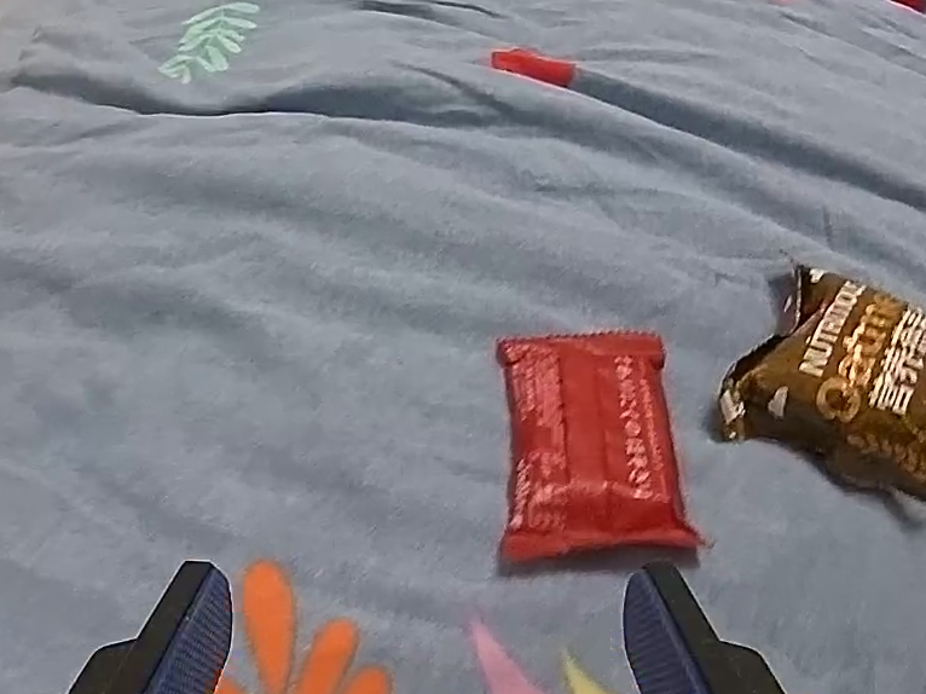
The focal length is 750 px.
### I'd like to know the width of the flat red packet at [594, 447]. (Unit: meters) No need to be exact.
About 0.05 m

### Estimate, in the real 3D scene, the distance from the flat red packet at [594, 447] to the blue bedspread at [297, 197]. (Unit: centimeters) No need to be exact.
About 15 cm

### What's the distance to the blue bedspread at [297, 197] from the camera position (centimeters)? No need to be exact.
About 28 cm

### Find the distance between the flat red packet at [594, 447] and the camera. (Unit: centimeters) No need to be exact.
About 20 cm

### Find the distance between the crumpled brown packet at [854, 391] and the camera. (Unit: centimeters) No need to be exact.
About 20 cm

